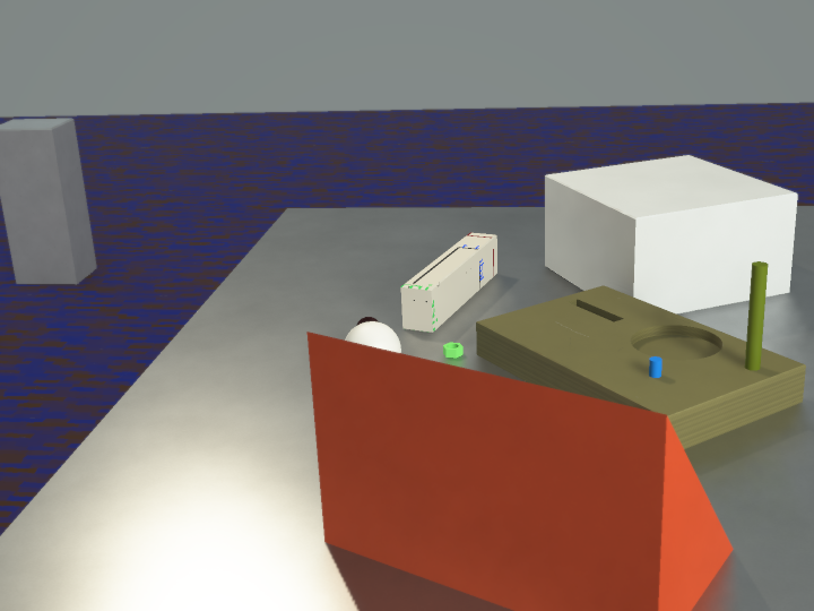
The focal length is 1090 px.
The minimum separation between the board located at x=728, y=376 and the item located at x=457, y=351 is 7 mm.
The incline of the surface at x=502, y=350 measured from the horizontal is 90°.
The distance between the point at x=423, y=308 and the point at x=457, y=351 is 43 mm.
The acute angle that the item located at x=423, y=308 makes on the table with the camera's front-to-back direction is 26°.
